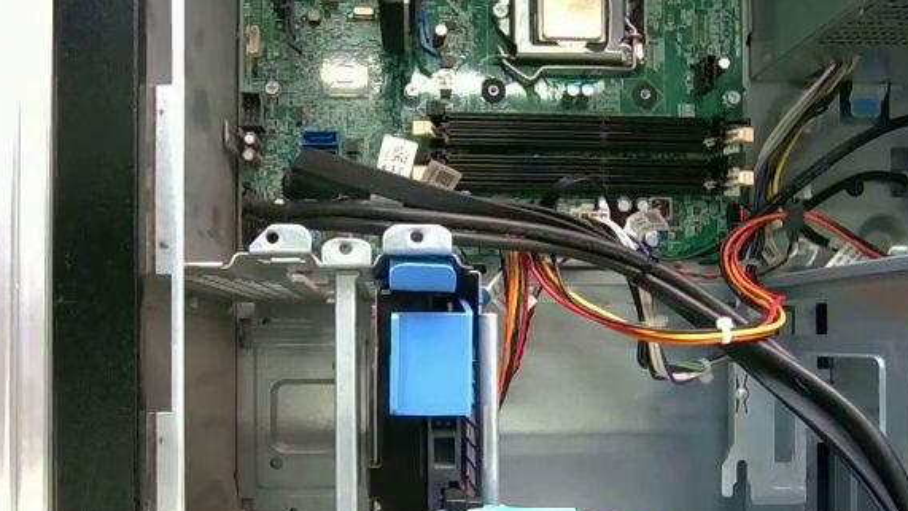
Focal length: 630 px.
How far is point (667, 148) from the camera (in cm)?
30.0
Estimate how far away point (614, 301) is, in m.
0.32
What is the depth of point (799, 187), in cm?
29.4
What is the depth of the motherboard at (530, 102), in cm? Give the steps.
Actual span ≈ 24.0 cm
Endpoints: (240, 102), (740, 102)
Span in the image = 740 - 240 = 500 px
Distance from the camera = focal length × actual span / span in the image = 630 × 24.0 / 500 = 30.2 cm
